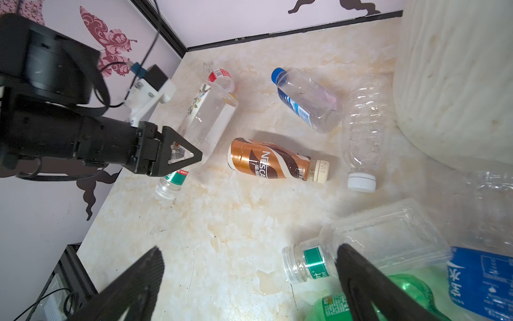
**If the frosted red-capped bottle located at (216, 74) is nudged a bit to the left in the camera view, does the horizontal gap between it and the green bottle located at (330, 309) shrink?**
no

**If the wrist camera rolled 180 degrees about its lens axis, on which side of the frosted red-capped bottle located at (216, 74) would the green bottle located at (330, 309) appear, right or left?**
left

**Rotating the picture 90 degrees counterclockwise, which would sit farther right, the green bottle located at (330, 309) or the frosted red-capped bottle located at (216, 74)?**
the green bottle

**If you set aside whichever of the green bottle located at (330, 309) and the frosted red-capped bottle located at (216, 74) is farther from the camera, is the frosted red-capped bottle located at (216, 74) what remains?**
no

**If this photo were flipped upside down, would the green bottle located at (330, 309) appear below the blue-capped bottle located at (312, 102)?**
no

